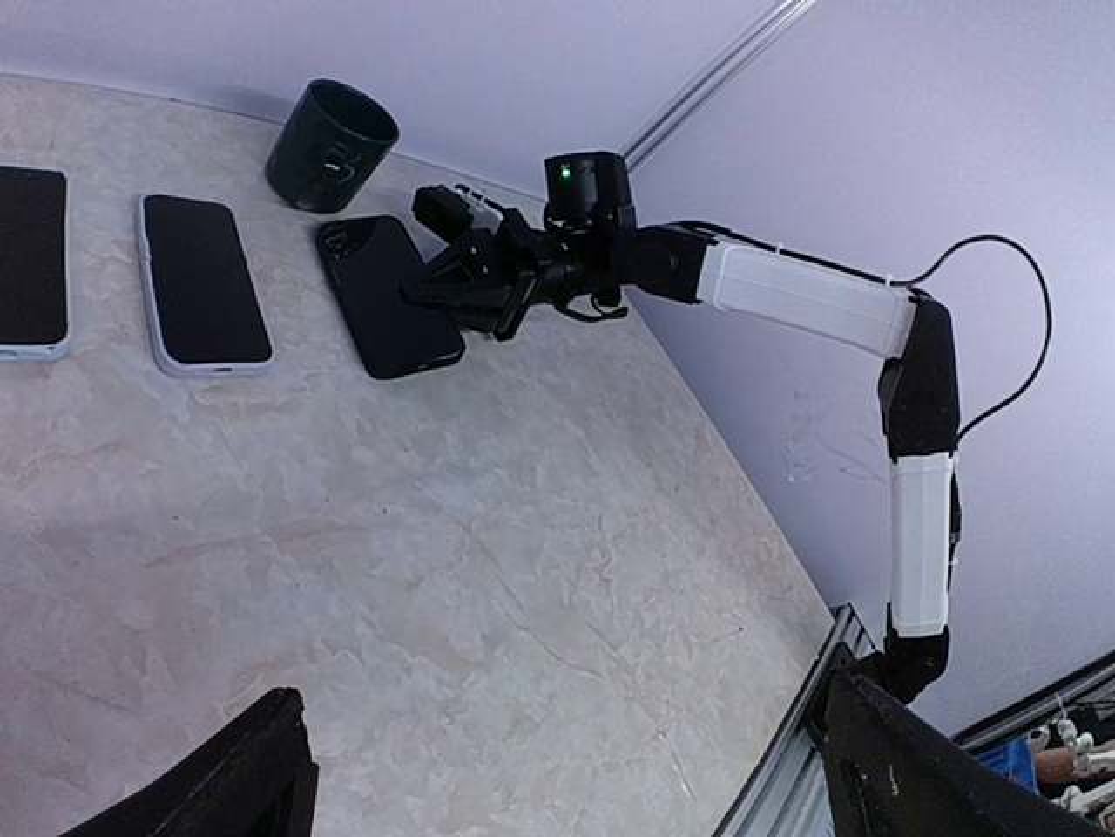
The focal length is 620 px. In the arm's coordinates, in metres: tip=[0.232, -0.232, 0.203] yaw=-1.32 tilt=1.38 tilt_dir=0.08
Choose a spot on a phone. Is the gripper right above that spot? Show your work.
Phone: at (206, 323)
Where the gripper would land: (247, 825)
Offset right in the image ≈ -0.112 m
Offset up in the image ≈ 0.238 m
Image right, in the arm's axes = (cos(yaw), sin(yaw)) = (cos(-1.32), sin(-1.32)) = (0.248, -0.969)
Image up, in the arm's axes = (-sin(yaw), cos(yaw)) = (0.969, 0.248)
Move = offset right × image right + offset up × image up = -0.112 × (0.248, -0.969) + 0.238 × (0.969, 0.248) = (0.203, 0.168) m
New position = tip + move = (0.232, -0.232) + (0.203, 0.168) = (0.435, -0.064) m
Length of the move = √(0.203² + 0.168²) = 0.264 m
Lined up (within 0.02 m)? 0.264 ≥ 0.02, so no
